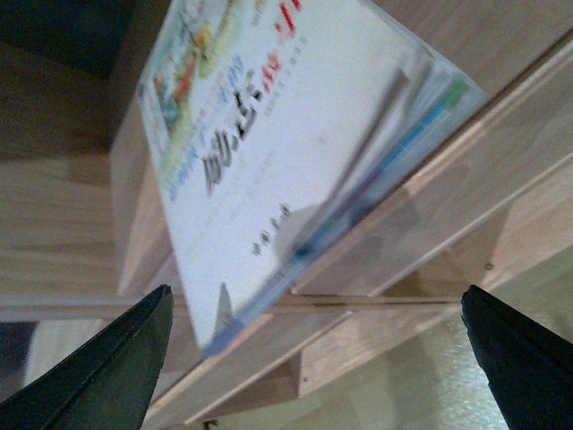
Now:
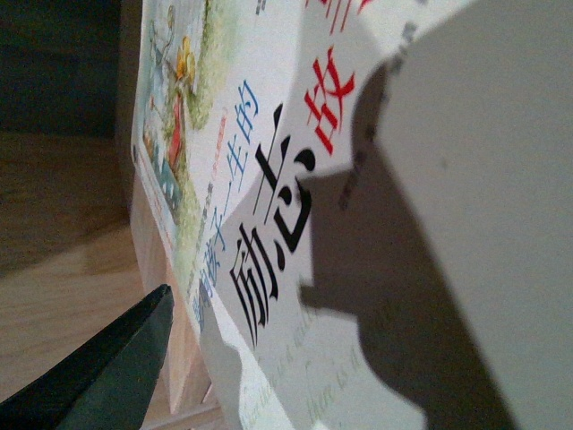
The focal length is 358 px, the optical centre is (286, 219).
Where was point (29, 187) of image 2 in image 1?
[27, 98]
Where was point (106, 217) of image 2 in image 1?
[90, 142]
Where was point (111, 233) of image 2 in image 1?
[92, 155]
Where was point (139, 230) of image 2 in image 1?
[118, 157]
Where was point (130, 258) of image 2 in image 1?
[104, 178]
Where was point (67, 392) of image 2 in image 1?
on the gripper
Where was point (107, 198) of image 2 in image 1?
[94, 127]
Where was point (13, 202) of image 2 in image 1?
[13, 107]
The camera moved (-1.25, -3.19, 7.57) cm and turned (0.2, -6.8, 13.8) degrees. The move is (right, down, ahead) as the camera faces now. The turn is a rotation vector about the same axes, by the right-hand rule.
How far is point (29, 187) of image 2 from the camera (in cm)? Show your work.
Match in image 1: (27, 98)
Lens distortion: small
Without the rotation = (27, 98) rotated by (-0.2, 6.8, -13.8) degrees = (68, 164)
Shift in x = 68 - 29 = 39 px
Pixels from centre = 68 - 286 = -218 px
Depth = (focal length * move right - pixels from centre * move ahead) / shift = (358 * (-1.25) - (-218) * 7.57) / 39 = (-447.5 - (-1650.26)) / 39 = 1202.76 / 39 = 30.8 cm
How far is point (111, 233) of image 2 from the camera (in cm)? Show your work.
Match in image 1: (92, 155)
Lens distortion: small
Without the rotation = (92, 155) rotated by (-0.2, 6.8, -13.8) degrees = (135, 200)
Shift in y = 200 - 233 = -33 px
Pixels from centre = 200 - 219 = -19 px
Depth = (focal length * move down - pixels from centre * move ahead) / shift = (358 * (-3.19) - (-19) * 7.57) / (-33) = (-1142.02 - (-143.83)) / (-33) = -998.19 / (-33) = 30.2 cm
